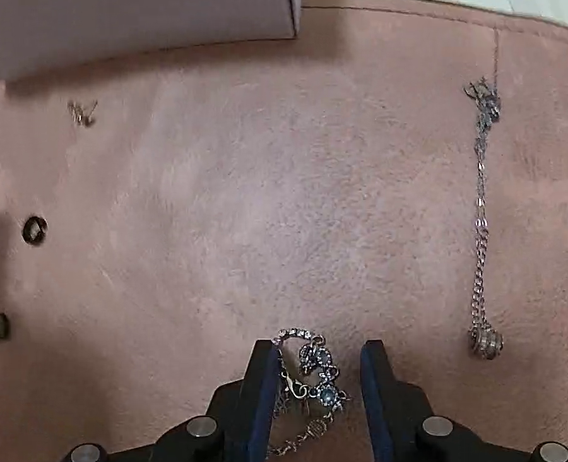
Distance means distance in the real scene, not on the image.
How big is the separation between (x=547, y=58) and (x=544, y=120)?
37 mm

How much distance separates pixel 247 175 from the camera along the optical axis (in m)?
0.145

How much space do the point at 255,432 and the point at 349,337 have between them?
0.194 feet

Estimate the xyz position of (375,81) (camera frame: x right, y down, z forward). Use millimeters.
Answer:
(36, -61, 147)

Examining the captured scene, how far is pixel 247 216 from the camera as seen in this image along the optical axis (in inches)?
5.60

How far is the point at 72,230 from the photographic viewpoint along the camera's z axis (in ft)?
0.501

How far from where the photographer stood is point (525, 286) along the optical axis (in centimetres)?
12.3

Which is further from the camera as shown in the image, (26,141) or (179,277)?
(26,141)

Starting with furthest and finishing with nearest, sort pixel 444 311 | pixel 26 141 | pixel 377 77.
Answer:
1. pixel 26 141
2. pixel 377 77
3. pixel 444 311

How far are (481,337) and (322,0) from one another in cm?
16.0

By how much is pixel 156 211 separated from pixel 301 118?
67mm

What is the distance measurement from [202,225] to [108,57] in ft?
0.350

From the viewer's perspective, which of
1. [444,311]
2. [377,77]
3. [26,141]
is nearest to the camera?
[444,311]

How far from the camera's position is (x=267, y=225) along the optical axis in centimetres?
14.0

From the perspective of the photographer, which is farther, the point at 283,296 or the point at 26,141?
the point at 26,141

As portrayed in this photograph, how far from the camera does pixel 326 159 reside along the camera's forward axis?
14.2 centimetres

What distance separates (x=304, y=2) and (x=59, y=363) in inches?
7.68

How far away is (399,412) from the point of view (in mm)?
81

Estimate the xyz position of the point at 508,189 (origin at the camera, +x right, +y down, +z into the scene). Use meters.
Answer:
(0.085, -0.017, 0.131)

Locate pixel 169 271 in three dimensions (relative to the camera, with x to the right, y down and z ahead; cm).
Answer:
(-4.3, 1.5, 14.2)

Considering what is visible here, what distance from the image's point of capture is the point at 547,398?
112 mm

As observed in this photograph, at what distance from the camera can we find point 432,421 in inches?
2.87
